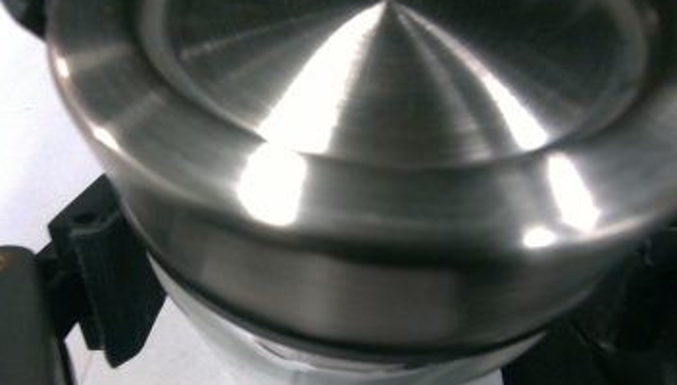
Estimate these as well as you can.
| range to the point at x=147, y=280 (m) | 0.085 |
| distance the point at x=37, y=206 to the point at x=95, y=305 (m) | 0.197 |
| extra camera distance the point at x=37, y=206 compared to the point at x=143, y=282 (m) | 0.143 |
